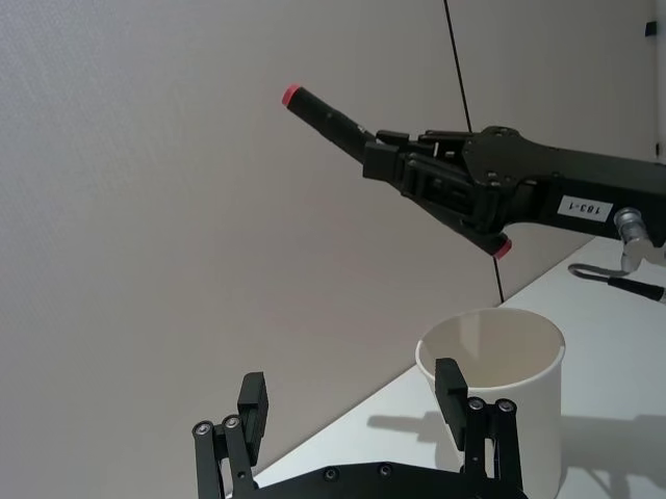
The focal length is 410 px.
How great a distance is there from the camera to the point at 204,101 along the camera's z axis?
1.003 ft

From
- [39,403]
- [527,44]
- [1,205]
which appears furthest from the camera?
[527,44]

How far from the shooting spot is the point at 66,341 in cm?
27.7

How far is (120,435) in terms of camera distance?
301mm

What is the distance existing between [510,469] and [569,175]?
125 mm

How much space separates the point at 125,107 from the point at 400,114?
242 millimetres

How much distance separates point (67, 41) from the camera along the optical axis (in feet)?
0.848

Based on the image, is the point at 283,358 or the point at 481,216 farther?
the point at 283,358

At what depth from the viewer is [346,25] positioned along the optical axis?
0.358 meters

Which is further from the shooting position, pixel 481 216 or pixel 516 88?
pixel 516 88

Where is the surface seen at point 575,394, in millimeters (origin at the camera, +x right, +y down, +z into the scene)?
(206, 129, 348)

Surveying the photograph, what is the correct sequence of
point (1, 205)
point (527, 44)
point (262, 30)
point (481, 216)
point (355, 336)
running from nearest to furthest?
point (481, 216)
point (1, 205)
point (262, 30)
point (355, 336)
point (527, 44)

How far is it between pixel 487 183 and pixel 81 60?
0.864 ft

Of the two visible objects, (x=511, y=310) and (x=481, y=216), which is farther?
(x=511, y=310)

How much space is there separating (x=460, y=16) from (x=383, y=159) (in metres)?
0.313

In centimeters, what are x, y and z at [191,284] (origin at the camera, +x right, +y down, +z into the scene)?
(-11.0, 3.1, 31.7)

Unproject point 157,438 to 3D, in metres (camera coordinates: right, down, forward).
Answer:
(-0.137, 0.151, 0.315)

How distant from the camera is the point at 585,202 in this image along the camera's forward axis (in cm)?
18.0

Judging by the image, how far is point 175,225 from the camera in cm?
30.5

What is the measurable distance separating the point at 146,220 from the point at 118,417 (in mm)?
146

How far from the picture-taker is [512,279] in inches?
20.43

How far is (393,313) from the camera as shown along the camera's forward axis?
42.4 cm
